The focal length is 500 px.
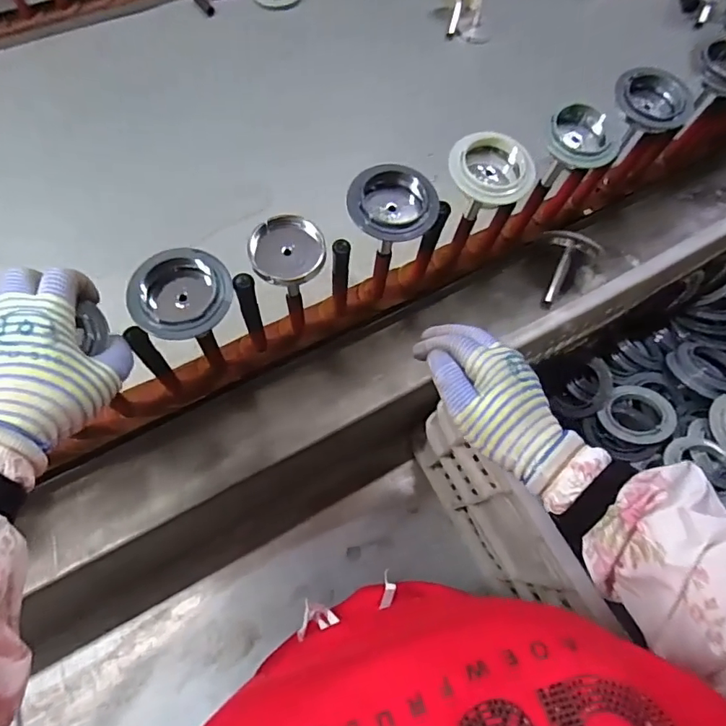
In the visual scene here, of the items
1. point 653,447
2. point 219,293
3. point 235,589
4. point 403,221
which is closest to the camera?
point 219,293

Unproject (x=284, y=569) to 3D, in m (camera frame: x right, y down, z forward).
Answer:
(-0.103, 0.270, 0.657)

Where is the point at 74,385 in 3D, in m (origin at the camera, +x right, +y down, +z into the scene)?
(-0.194, 0.015, 0.338)

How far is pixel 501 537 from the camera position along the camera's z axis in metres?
0.585

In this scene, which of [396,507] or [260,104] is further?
[260,104]

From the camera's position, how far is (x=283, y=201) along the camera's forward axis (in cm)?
93.6

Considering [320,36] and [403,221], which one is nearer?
[403,221]

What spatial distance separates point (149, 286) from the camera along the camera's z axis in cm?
41.0

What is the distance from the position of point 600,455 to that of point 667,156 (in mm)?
526

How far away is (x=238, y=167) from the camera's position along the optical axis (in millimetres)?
897

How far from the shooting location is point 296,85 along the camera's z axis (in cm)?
86.6

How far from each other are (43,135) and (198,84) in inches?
9.89

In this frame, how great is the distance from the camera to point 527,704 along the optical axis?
208 mm

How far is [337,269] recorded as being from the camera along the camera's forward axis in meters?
0.496

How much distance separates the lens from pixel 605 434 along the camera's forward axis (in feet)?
1.894

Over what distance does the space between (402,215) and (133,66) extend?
608mm

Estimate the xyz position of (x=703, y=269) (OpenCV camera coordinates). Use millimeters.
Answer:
(437, -120, 643)

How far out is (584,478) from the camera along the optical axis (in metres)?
0.377

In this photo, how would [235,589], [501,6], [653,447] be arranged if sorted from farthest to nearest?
[501,6]
[235,589]
[653,447]

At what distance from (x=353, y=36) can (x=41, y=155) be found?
521 mm

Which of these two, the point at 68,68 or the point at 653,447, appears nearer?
the point at 653,447

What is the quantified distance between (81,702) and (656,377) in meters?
0.785

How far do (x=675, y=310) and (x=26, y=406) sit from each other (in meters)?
0.687
